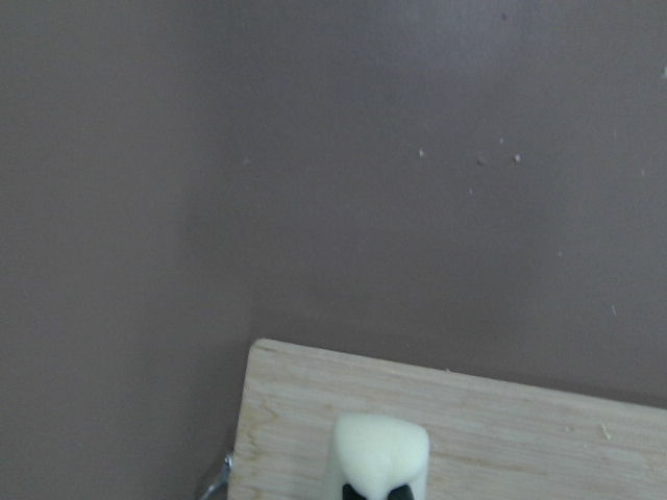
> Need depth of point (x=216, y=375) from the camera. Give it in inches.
10.6
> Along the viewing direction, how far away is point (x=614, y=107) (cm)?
25.6
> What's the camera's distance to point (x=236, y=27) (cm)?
26.4
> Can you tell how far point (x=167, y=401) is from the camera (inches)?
10.7
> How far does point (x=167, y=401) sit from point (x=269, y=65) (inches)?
7.7
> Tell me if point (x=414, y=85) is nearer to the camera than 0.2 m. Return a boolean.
false
